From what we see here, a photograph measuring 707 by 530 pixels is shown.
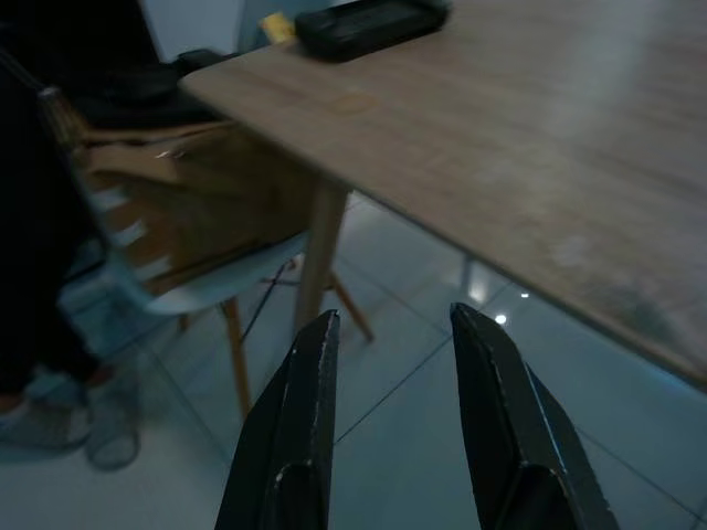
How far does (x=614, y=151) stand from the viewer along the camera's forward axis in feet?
1.29

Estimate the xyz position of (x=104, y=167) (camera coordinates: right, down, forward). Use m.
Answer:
(-0.349, -0.135, 0.614)

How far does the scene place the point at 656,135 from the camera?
1.341 ft

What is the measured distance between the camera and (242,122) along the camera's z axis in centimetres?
47.5

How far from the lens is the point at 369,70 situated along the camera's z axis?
54.2cm

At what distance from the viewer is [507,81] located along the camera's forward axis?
50.3 cm

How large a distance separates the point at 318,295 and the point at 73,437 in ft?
2.21

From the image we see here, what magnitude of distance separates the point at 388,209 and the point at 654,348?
8.05 inches

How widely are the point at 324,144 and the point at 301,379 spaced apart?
0.38 metres

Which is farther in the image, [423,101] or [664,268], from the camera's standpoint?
[423,101]

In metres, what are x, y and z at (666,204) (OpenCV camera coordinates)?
(0.230, -0.046, 0.336)

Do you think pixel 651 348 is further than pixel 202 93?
No

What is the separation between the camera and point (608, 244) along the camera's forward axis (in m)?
0.31

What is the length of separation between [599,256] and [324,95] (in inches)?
13.28

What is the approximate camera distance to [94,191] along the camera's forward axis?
619mm

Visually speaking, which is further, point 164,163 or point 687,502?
point 687,502

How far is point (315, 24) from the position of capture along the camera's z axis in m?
0.56

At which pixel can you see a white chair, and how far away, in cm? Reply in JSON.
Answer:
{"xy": [211, 292], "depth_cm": 80.0}
